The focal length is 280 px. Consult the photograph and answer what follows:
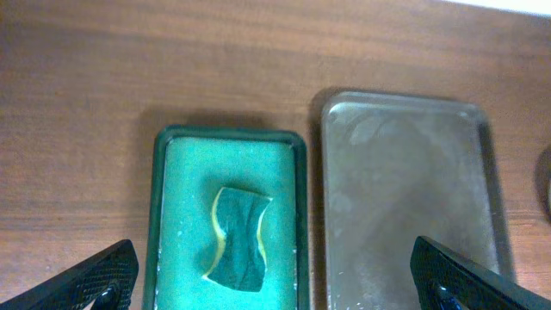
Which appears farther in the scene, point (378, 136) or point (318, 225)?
point (378, 136)

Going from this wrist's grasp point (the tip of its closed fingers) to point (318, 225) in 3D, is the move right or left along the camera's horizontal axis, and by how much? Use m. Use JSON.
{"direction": "right", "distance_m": 0.060}

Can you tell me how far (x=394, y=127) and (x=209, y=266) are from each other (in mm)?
347

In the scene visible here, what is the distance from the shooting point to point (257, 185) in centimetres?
38.1

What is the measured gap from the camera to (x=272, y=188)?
0.383 metres

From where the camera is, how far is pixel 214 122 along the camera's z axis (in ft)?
1.292

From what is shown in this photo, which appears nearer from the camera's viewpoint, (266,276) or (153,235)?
(153,235)

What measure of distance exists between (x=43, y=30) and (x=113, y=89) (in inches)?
4.88

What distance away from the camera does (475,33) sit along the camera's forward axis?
53.8 cm

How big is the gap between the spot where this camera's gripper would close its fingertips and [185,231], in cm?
28.6

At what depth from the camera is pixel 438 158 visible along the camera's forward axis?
454 millimetres

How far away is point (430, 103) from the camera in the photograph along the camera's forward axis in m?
0.467

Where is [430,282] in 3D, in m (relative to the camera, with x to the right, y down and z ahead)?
(0.047, 0.039, 0.085)

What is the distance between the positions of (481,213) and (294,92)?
360 millimetres

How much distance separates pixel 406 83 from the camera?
477mm

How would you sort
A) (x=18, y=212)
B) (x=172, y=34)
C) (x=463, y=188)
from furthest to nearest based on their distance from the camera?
1. (x=463, y=188)
2. (x=172, y=34)
3. (x=18, y=212)

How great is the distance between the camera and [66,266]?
12.58 inches

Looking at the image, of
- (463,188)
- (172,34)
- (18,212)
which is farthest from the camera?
(463,188)

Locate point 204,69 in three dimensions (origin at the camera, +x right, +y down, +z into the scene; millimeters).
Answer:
(-106, -127, 408)

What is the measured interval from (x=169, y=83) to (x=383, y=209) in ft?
1.181

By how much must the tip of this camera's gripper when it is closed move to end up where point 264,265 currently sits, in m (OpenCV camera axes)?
(-0.013, 0.099, 0.243)

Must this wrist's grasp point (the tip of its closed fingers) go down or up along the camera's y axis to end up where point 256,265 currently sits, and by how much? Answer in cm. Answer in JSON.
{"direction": "down", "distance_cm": 9.8}

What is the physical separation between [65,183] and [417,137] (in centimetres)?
50.7

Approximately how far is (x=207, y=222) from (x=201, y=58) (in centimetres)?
23.7

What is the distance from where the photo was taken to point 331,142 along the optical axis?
1.383 ft

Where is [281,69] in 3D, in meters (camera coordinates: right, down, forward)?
(0.007, -0.134, 0.434)

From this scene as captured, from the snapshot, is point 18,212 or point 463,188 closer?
point 18,212
